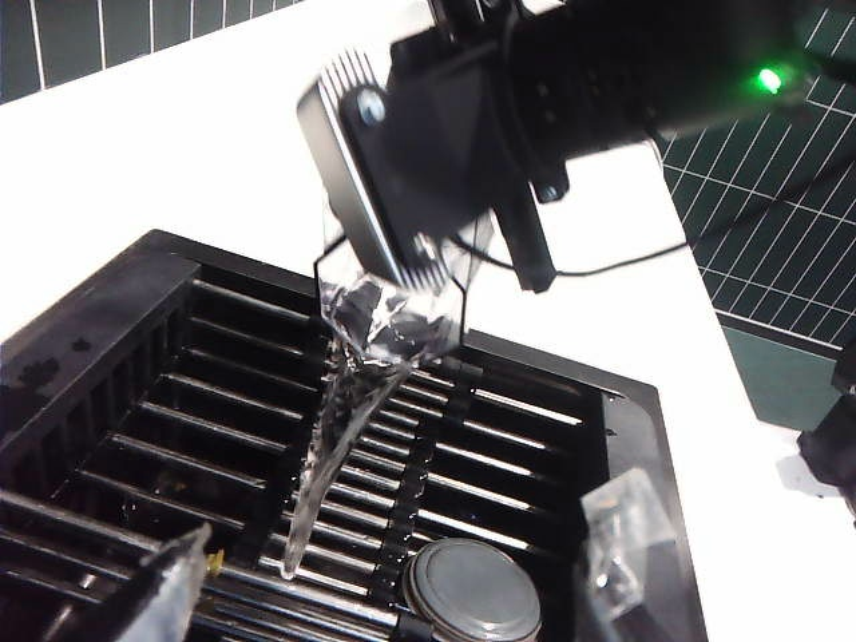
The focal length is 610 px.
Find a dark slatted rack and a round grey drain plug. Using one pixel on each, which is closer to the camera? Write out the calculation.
Dark slatted rack: pixel (508, 442), depth ≈ 44.7 cm
Round grey drain plug: pixel (470, 589), depth ≈ 34.2 cm
Comparison: 34.2 < 44.7
Closer: round grey drain plug
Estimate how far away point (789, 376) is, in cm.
196.6
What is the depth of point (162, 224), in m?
0.472
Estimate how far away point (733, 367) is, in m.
0.517
